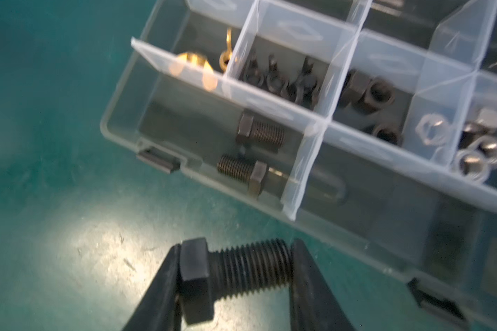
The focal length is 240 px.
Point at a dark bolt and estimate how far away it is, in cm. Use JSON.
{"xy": [248, 171], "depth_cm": 19.2}
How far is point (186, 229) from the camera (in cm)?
20.5
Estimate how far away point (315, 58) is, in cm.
21.1
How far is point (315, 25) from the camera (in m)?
0.170
